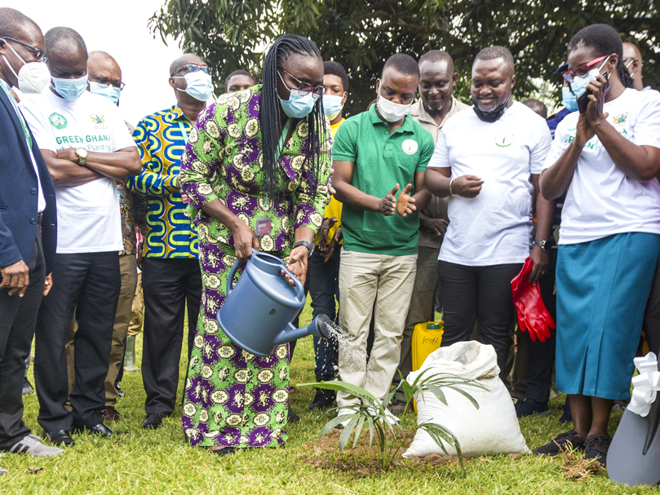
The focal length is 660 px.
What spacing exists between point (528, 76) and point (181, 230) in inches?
297

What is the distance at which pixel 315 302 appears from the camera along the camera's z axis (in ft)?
15.8

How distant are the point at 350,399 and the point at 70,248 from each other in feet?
6.29

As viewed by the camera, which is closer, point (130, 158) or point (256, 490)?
point (256, 490)

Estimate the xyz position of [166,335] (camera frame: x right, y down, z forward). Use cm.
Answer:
(-107, 57, 426)

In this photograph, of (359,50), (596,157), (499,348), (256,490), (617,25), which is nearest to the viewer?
(256,490)

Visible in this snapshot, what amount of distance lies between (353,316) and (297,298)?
1100 mm

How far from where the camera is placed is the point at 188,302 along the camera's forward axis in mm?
4418

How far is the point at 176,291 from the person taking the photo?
4276mm

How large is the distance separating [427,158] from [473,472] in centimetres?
212

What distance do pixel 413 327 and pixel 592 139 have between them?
185 cm

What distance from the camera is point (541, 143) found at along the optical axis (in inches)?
161

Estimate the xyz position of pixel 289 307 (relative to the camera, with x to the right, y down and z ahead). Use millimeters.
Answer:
(-195, 284, 3144)

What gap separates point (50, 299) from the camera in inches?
142

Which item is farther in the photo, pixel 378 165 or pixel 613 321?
pixel 378 165

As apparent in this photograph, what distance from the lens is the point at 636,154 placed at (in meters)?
3.21

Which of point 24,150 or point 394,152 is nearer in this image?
point 24,150

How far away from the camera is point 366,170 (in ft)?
14.2

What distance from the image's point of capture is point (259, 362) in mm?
3626

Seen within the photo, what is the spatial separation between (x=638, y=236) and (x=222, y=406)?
2.30 m

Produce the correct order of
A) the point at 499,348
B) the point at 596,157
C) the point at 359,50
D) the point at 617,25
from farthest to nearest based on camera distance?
the point at 359,50 > the point at 617,25 > the point at 499,348 > the point at 596,157

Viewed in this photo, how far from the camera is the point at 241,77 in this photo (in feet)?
16.8

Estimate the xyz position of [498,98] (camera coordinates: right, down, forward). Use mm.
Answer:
(1036, -917, 4096)
